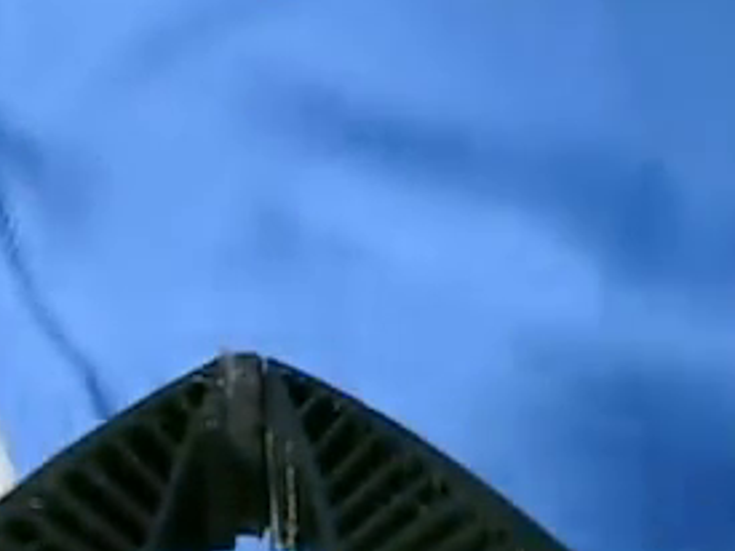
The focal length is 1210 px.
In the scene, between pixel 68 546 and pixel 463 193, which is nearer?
pixel 68 546

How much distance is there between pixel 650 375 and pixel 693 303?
0.014 metres

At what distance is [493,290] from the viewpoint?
20.4cm

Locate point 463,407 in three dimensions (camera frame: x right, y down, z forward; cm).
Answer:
(1.6, 2.3, 21.1)

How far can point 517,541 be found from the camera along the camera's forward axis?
4.01 inches

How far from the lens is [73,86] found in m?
0.192

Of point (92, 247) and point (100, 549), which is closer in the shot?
point (100, 549)

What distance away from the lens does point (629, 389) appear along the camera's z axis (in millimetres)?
209

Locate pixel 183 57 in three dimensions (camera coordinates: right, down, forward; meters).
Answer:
(-0.029, -0.035, 0.191)

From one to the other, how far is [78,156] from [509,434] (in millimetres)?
87

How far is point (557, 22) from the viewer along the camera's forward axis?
0.191 m

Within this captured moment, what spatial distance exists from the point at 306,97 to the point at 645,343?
0.070 meters

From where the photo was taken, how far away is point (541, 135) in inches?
7.74

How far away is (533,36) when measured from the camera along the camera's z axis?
0.628 ft

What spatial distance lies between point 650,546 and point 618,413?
0.025m

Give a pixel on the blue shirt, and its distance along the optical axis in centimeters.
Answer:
(690, 180), 19.9 centimeters

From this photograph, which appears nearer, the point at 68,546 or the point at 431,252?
the point at 68,546

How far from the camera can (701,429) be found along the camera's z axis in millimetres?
210
